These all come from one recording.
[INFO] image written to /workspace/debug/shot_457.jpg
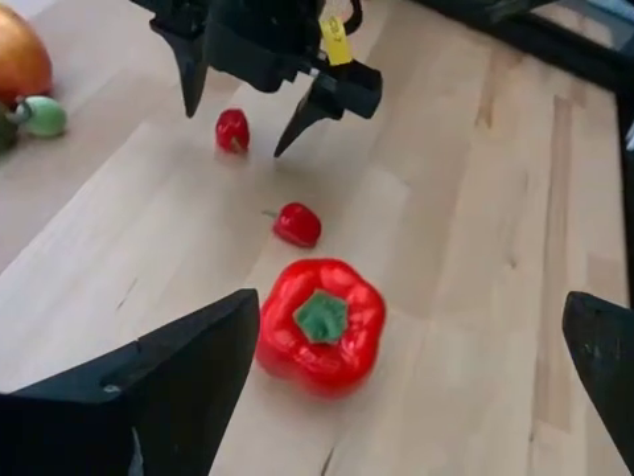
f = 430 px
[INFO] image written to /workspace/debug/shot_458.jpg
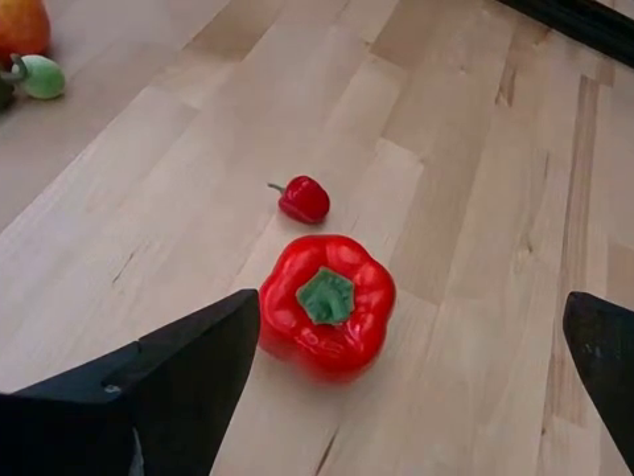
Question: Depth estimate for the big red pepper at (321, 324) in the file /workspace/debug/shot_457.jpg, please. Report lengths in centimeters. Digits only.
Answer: 22.9

